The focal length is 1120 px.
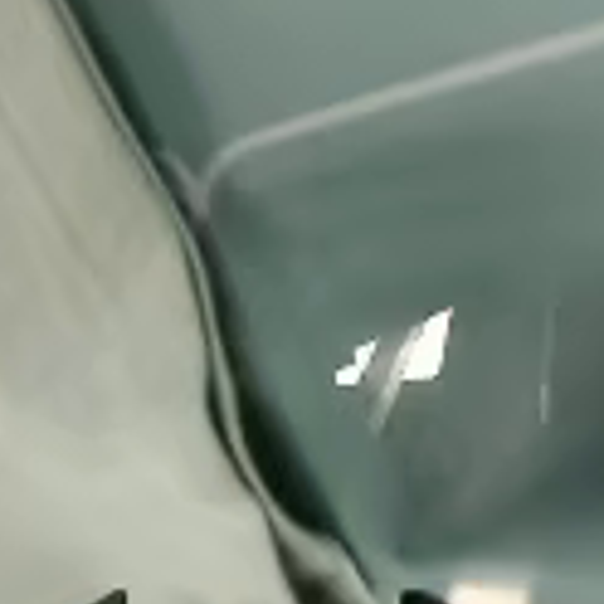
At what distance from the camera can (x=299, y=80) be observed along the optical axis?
0.141m

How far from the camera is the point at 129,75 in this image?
0.153m

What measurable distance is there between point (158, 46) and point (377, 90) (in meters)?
0.031

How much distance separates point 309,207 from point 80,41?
0.038 m

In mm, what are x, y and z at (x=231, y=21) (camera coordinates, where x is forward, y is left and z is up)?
(140, 9, 34)

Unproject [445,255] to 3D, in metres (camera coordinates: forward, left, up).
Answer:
(0.148, -0.019, 0.006)

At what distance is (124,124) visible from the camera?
0.159 m

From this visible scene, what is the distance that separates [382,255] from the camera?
153mm

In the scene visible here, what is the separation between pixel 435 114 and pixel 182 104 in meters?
0.036

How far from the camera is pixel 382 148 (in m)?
0.142

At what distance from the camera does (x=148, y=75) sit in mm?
151

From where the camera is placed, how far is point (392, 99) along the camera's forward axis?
13.6 cm

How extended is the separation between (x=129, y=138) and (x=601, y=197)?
6.7 cm

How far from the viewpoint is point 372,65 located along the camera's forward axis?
0.442 feet

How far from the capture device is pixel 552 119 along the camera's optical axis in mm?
128

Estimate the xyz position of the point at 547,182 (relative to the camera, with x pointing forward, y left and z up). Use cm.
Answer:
(13.4, -2.9, 1.4)
